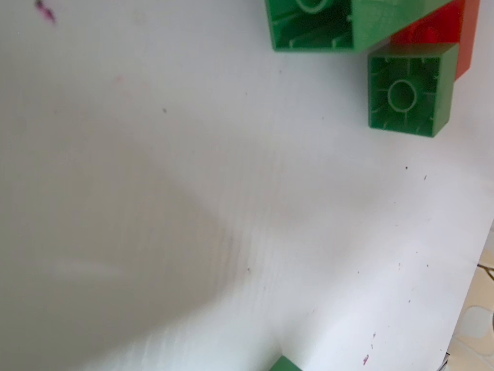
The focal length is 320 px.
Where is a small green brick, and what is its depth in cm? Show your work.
Position in the image: (411, 71)
Opposite edges: (369, 89), (453, 89)
Size in the image = 453 - 369 = 84 px
Physical size ≈ 3.5 cm
Depth = focal length * physical size / size in the image = 320 * 3.5 / 84 = 13.3 cm
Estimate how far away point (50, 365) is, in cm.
7.9
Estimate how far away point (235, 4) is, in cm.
8.7
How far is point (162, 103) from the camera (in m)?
0.080
